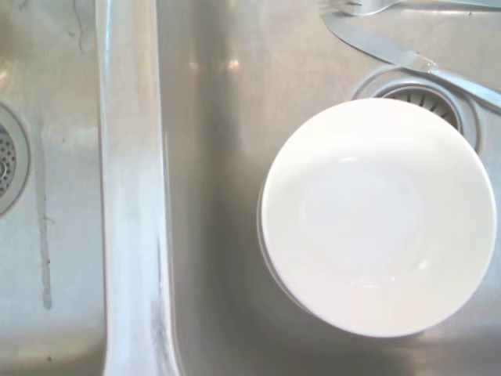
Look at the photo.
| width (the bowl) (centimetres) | 15.4 |
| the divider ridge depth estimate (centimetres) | 21.9 |
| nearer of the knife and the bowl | bowl |
